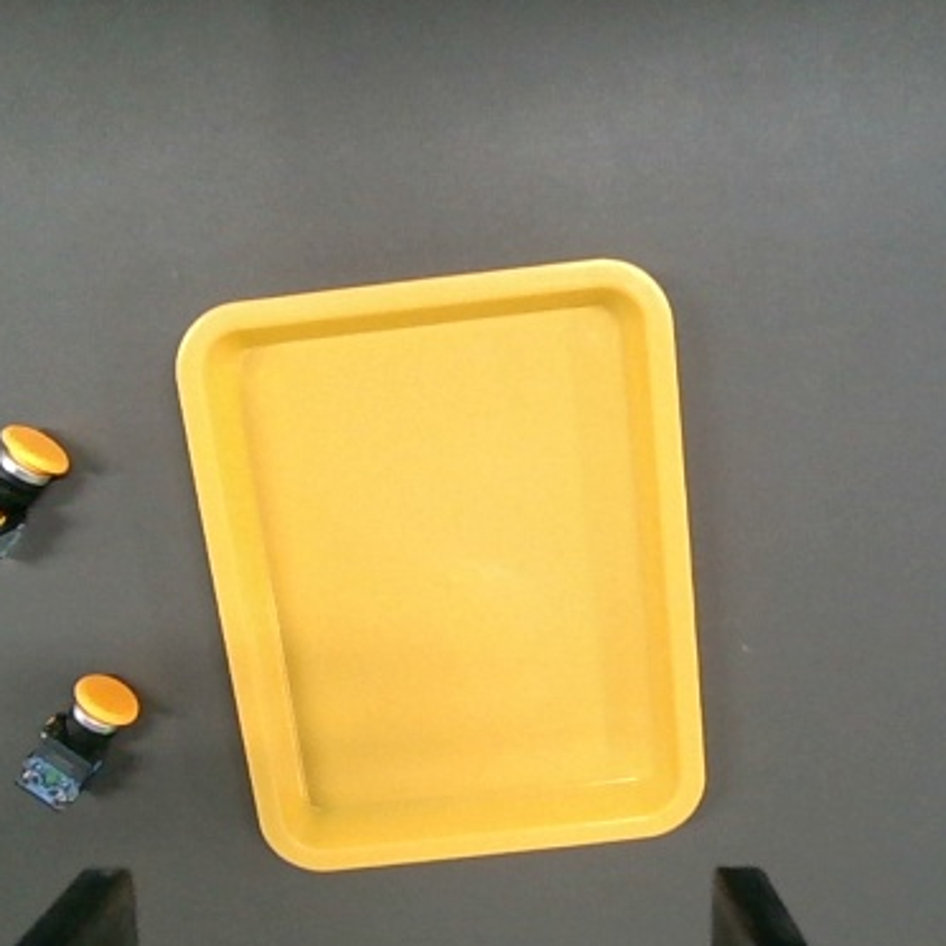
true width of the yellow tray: 10.4 inches
